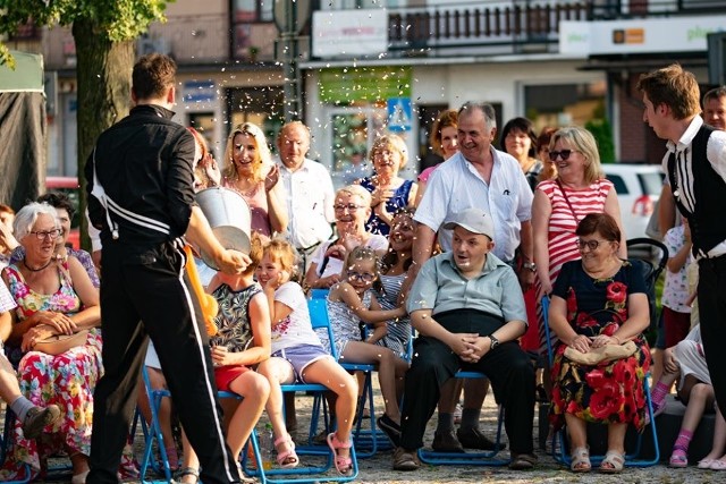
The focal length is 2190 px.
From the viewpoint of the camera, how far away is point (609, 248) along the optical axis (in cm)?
1273

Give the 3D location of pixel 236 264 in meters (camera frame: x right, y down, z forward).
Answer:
(-0.60, 0.11, 10.38)

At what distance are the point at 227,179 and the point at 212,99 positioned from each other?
45.2 meters

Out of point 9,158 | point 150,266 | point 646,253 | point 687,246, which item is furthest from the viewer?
point 646,253

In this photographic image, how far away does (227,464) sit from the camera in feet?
33.3

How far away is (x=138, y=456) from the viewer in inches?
521

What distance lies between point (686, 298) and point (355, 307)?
290 cm

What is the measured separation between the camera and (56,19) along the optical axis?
1933cm

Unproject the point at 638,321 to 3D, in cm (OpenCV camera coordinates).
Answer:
(158, 46, 1258)

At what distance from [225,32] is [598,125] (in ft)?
44.9

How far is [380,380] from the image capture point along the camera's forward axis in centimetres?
1314

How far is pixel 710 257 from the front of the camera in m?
10.5

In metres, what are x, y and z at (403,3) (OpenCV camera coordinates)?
(1.04, -6.15, 56.52)

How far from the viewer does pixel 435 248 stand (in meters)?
14.0

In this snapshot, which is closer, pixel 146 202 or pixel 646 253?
pixel 146 202

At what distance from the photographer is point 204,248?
1029cm

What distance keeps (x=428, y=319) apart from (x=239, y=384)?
1718 mm

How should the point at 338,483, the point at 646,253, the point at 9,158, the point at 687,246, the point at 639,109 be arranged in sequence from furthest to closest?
the point at 639,109, the point at 646,253, the point at 9,158, the point at 687,246, the point at 338,483

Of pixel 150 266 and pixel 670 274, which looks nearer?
pixel 150 266

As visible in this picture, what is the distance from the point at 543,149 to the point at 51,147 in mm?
44697

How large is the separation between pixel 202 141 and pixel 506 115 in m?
40.3

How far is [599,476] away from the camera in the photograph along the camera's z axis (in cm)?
1218

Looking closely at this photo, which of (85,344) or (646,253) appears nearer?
(85,344)
